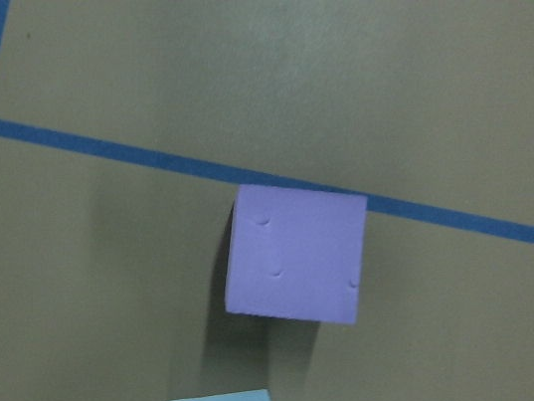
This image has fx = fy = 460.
- width of the purple block in scene: 6.1 centimeters
